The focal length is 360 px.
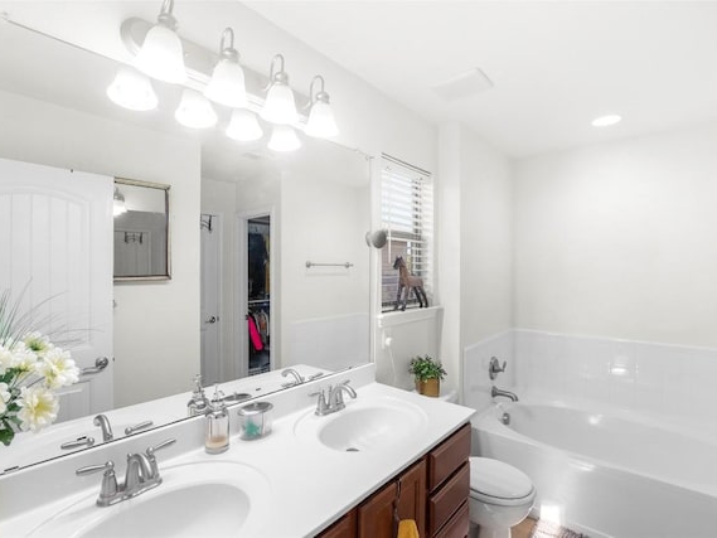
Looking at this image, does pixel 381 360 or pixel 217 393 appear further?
pixel 381 360

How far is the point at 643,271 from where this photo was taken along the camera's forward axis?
270cm

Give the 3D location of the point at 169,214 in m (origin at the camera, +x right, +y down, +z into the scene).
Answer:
(-0.62, -0.18, 1.16)

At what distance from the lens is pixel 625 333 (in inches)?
110

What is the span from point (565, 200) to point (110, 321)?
3175 mm

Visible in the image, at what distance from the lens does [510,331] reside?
10.6 feet

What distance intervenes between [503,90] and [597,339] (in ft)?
6.78

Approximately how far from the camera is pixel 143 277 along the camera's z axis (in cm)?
109

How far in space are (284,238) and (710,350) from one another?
2.89 metres

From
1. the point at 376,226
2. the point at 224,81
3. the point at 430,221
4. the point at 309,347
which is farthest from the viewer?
the point at 430,221

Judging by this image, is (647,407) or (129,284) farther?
(647,407)

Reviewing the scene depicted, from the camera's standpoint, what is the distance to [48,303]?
2.96 ft

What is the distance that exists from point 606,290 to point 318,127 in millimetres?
2563

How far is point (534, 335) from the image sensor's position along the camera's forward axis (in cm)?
317

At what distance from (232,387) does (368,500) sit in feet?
2.08

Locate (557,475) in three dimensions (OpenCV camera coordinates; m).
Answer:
(1.15, 1.20, 2.14)

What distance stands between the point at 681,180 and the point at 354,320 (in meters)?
2.48

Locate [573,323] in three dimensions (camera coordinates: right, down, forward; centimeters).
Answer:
(174, 44, 300)

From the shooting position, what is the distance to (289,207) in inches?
61.7

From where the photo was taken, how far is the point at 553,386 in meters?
3.07

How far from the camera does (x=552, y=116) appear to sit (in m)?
2.35

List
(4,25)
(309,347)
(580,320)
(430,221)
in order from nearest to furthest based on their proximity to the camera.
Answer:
(4,25)
(309,347)
(430,221)
(580,320)

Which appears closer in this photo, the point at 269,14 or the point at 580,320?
the point at 269,14
